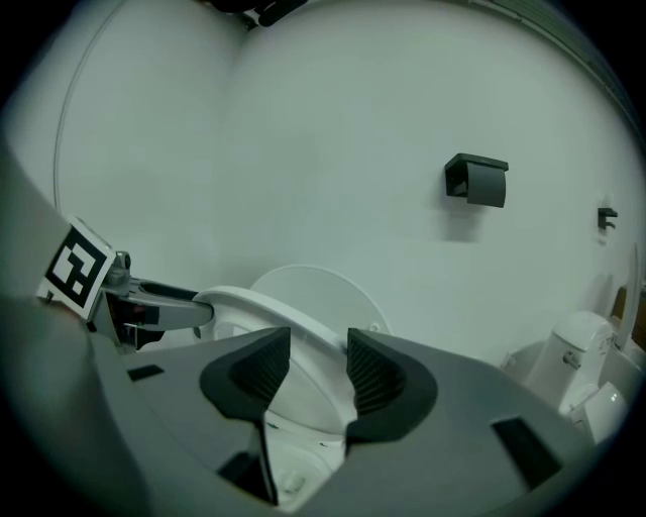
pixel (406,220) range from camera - 437 mm
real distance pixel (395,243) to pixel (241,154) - 779 mm
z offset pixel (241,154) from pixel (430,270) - 174 mm
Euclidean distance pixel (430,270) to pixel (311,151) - 584 mm
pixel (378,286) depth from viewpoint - 498 mm
